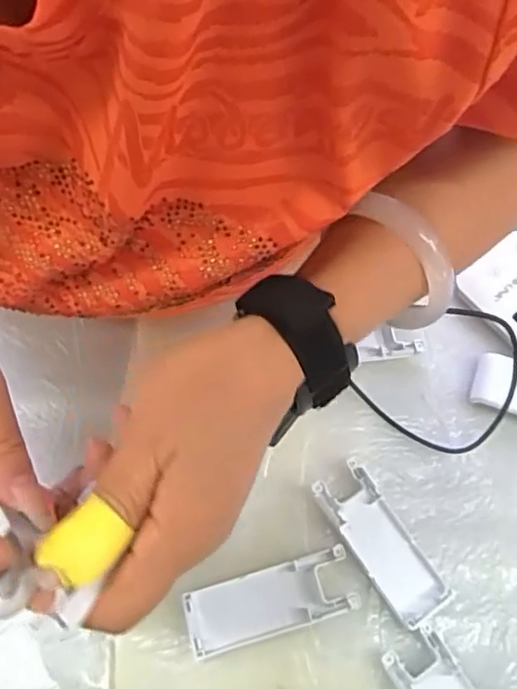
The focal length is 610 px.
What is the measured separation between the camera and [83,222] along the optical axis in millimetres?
240

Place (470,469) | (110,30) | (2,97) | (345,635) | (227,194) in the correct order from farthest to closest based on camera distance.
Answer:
(470,469) → (345,635) → (227,194) → (2,97) → (110,30)

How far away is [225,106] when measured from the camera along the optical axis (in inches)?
8.01

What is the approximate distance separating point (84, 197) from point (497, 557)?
0.35 metres

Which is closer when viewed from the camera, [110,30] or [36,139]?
[110,30]

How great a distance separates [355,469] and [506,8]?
0.31 metres

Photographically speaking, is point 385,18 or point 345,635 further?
point 345,635

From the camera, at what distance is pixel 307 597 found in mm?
390

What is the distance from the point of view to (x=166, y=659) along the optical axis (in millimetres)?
385

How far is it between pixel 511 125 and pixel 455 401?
9.98 inches

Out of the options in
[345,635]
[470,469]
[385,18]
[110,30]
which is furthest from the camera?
[470,469]

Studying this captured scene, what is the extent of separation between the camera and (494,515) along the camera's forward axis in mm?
418

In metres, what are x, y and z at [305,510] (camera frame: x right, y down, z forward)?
(0.032, 0.111, 0.412)

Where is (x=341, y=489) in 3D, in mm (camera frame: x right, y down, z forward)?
(56, 98, 416)

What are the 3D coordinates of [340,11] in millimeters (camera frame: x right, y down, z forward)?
(23, -92, 168)

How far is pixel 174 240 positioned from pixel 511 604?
32.6cm

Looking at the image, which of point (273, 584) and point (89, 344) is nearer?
point (273, 584)

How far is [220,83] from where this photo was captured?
0.20 meters

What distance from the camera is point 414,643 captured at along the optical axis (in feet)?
1.26

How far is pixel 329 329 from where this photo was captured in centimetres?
24.6

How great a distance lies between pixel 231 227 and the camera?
24.3 cm

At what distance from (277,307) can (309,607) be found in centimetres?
22.9

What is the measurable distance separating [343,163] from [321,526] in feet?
0.88
